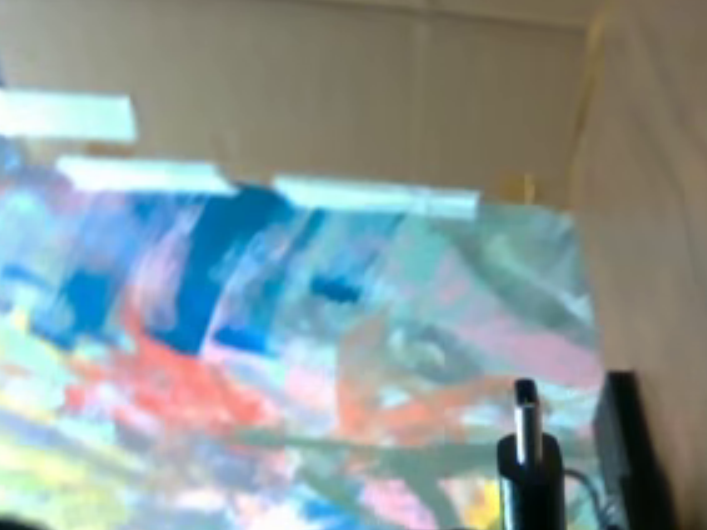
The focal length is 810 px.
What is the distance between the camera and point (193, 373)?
1179 mm

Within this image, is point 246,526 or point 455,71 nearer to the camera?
point 455,71

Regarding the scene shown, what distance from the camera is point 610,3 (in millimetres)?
770

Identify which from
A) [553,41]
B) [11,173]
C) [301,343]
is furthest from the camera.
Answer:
[301,343]

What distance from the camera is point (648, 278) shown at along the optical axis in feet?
1.872

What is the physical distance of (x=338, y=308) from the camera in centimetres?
108.6

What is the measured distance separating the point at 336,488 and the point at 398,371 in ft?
0.928

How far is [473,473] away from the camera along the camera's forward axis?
4.130 feet

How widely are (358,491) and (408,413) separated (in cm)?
20.1

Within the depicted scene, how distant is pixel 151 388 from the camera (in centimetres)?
120.4

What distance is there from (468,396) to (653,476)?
64.7cm

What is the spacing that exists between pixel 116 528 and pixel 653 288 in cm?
112.2

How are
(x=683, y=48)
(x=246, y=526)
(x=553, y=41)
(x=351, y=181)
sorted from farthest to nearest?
(x=246, y=526) → (x=351, y=181) → (x=553, y=41) → (x=683, y=48)

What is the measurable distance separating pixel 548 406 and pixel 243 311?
448mm

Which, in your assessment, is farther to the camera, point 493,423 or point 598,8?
point 493,423

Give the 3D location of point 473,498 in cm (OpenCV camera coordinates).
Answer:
(19.6, 38.2, 129.3)

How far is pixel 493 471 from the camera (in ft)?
4.102

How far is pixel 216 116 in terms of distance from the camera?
3.034 feet

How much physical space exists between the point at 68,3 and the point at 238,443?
0.654m

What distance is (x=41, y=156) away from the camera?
989 mm

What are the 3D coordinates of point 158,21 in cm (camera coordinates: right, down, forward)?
(-18.3, -23.7, 87.1)

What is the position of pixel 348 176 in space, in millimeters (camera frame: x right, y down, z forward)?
(0, -99, 950)

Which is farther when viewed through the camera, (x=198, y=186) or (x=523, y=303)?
(x=523, y=303)
